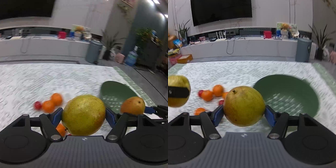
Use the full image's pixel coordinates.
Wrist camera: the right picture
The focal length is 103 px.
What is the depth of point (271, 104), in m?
0.34
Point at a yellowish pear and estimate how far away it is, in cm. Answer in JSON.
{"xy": [244, 106], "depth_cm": 11.2}
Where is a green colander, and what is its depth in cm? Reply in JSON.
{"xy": [293, 86], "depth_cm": 32.6}
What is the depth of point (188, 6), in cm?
150.0
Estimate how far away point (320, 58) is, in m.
1.59
